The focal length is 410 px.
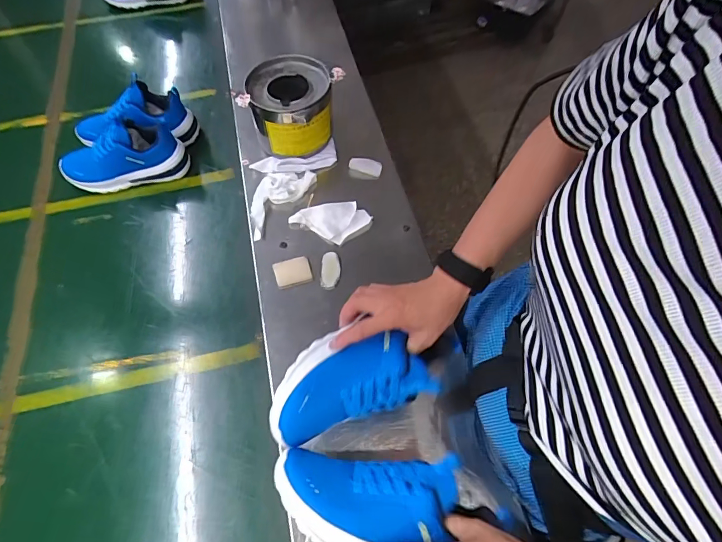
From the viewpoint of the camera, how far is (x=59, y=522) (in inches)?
18.62

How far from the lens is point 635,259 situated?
9.44 inches

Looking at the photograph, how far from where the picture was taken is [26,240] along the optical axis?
66.4 cm

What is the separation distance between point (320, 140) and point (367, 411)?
46.2 centimetres

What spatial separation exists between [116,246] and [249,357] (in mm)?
321

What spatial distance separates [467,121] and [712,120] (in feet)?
4.88

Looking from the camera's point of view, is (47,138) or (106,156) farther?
(47,138)

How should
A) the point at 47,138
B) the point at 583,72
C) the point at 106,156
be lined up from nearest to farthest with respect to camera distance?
1. the point at 583,72
2. the point at 106,156
3. the point at 47,138

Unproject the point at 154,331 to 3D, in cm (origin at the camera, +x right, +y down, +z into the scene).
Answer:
(-32.2, 9.4, 60.5)

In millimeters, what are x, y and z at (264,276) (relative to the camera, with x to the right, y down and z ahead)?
(-148, 9, 608)

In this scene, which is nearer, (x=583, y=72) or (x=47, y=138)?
(x=583, y=72)

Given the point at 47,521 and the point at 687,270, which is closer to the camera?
the point at 687,270

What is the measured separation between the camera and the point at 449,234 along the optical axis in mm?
1519

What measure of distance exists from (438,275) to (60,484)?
543mm

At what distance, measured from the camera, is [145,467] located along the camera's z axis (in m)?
0.51

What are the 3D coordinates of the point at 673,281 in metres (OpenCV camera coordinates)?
(0.159, 0.006, 0.222)

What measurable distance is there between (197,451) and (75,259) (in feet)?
1.28

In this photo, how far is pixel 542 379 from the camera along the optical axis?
0.33 metres

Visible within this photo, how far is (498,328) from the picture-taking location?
458mm

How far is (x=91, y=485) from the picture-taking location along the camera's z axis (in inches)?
19.48

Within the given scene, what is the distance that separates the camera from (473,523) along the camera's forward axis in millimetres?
375

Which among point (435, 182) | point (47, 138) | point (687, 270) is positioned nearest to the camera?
point (687, 270)

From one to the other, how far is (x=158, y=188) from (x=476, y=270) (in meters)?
0.59
